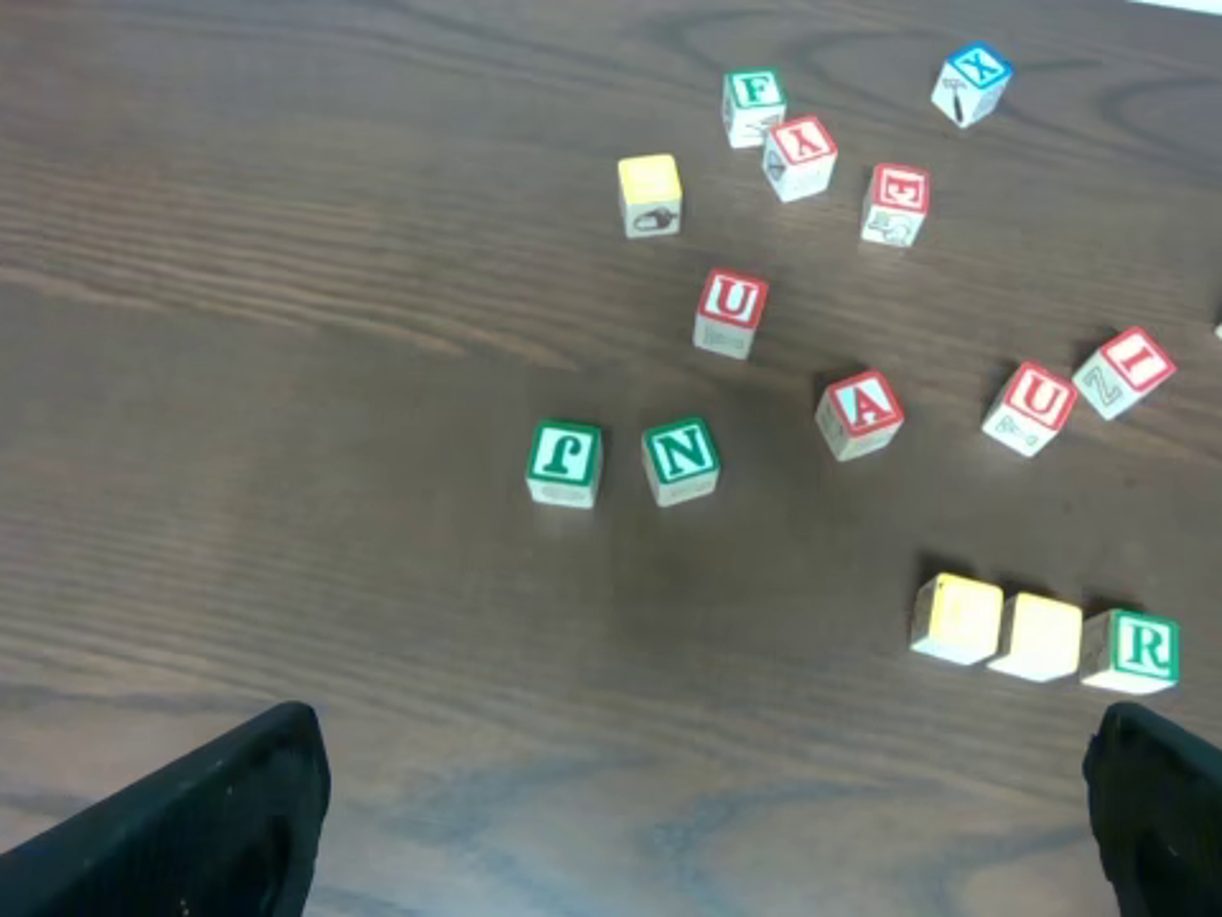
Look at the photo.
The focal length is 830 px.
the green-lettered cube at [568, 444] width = 3 centimeters
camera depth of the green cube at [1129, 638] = 36 centimeters
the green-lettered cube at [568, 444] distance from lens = 38 centimeters
